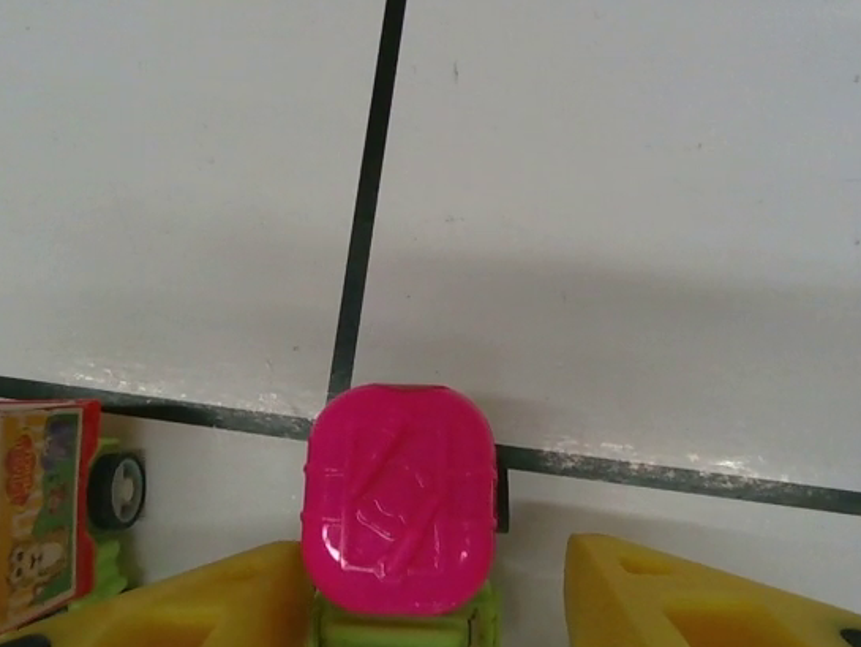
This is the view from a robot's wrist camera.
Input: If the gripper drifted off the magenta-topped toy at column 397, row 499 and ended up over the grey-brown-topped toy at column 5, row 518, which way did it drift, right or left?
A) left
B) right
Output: A
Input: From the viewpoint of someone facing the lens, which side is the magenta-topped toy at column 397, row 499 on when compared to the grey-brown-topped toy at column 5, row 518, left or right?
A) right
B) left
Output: B
